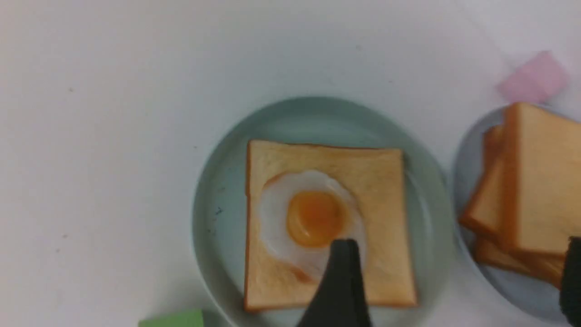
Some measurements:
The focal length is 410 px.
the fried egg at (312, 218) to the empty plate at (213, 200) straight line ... 2.7 in
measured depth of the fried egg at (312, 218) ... 10.2 in
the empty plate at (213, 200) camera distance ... 10.8 in
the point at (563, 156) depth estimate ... 12.0 in
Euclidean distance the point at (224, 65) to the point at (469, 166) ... 8.4 in
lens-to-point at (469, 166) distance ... 13.2 in
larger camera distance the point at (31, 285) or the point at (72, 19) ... the point at (72, 19)
